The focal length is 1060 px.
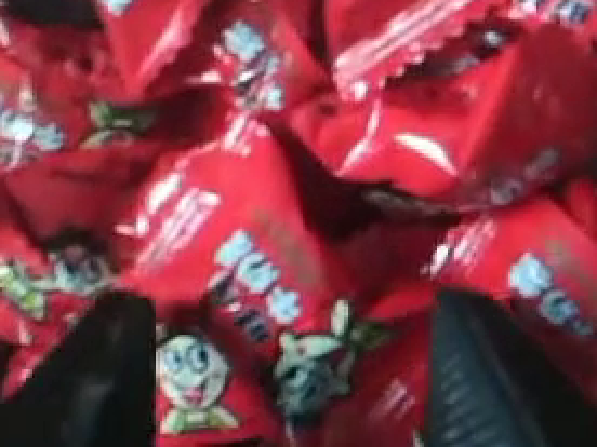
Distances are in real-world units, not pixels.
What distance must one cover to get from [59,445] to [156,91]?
6.1 centimetres

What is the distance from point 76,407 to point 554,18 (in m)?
0.066

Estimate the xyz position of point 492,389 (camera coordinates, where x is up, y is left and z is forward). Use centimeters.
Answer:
(-1.4, -1.7, 9.6)

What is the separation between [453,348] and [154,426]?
0.119 feet

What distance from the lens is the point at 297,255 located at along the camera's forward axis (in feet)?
0.410

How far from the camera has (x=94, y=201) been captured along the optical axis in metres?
0.132

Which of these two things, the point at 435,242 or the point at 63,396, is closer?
the point at 63,396

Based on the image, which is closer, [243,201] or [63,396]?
[63,396]

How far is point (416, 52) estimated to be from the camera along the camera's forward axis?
0.407 feet

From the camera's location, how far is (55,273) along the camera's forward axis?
0.433ft

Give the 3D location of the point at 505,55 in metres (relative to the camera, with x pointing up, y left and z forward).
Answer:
(0.019, -0.023, 0.119)

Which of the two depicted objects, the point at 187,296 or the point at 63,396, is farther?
the point at 187,296

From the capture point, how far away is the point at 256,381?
0.429 feet

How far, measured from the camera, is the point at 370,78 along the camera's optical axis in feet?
0.416

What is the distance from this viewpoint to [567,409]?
0.092m

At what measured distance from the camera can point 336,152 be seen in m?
0.125

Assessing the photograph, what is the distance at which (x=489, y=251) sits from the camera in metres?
0.131

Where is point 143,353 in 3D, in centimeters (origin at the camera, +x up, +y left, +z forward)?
(-1.3, 1.6, 11.2)

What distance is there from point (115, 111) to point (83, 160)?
1.1 cm

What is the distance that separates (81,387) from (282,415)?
41 millimetres
